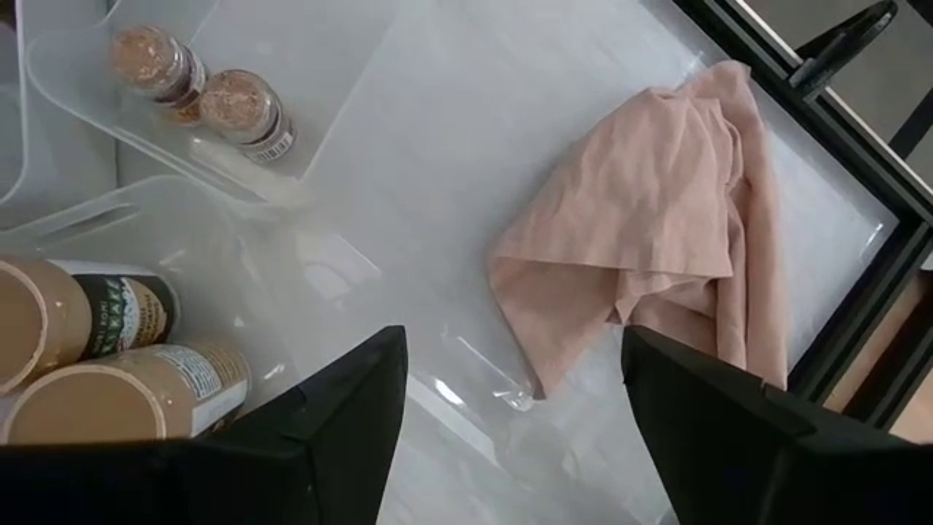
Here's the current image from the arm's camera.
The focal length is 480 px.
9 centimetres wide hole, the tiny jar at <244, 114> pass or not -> Yes.
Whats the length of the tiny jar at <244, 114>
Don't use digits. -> Six centimetres.
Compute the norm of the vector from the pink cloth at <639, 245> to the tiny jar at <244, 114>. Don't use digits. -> Twenty-three centimetres.
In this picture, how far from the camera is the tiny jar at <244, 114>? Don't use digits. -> Twenty-five centimetres.
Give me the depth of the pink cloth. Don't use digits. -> Twenty-eight centimetres.
